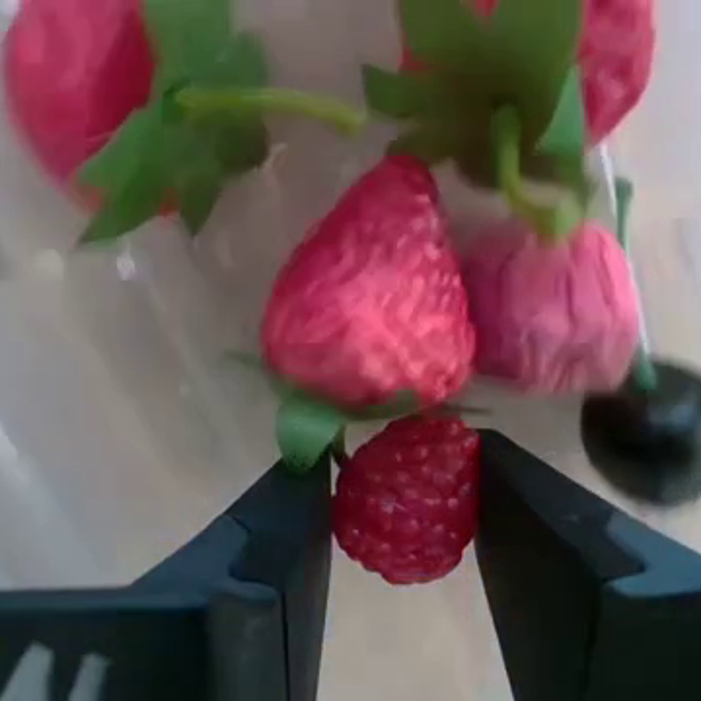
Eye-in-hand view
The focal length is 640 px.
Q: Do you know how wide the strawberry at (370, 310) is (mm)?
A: 28
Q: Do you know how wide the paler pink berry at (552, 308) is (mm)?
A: 23
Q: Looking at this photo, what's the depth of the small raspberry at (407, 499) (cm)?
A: 9.2
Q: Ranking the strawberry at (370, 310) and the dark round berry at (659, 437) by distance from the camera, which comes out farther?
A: dark round berry
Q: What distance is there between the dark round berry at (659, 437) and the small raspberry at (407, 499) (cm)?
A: 4.6
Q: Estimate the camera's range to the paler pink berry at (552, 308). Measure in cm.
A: 8.7
